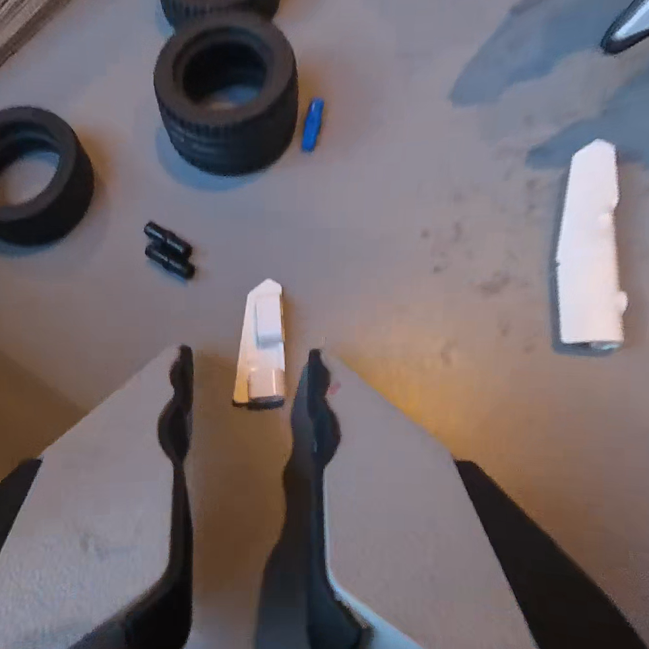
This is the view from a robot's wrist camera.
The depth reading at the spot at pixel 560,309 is 160 millimeters.
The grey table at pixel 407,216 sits 176 millimeters from the camera.
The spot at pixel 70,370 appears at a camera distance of 152 millimeters.
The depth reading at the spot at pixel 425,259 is 170 millimeters.
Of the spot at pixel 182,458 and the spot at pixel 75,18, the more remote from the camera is the spot at pixel 75,18.
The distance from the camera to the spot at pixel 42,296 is 161 millimeters.
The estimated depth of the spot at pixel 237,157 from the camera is 172 millimeters.
